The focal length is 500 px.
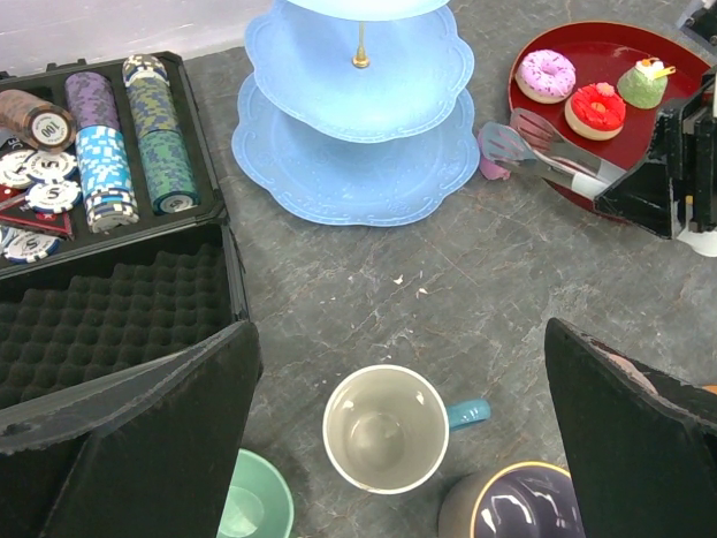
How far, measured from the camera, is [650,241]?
1.653 feet

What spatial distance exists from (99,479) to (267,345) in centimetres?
37.9

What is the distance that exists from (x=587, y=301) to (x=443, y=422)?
23.7 cm

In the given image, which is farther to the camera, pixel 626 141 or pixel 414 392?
pixel 626 141

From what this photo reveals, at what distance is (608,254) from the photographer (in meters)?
0.496

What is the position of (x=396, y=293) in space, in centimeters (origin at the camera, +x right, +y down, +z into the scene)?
(3.7, 2.3, 47.3)

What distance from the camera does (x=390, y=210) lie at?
49.9cm

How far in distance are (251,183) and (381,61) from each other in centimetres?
17.8

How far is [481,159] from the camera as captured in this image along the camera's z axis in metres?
0.526

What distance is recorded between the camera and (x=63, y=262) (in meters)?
0.414

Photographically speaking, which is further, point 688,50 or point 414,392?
point 688,50

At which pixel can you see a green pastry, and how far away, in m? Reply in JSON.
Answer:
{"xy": [643, 83], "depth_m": 0.560}

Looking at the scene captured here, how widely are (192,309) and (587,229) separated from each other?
393mm

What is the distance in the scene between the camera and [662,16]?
661 millimetres

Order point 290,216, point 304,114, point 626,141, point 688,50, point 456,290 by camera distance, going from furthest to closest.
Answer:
point 688,50, point 626,141, point 290,216, point 456,290, point 304,114

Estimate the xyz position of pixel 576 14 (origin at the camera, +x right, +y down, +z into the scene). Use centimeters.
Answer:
(29.9, -35.0, 65.4)

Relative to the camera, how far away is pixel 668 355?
0.450 metres

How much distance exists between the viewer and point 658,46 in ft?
1.980

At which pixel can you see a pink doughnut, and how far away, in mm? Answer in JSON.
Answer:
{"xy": [547, 74], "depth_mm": 558}

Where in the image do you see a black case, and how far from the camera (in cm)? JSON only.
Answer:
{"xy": [83, 325], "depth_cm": 39.4}
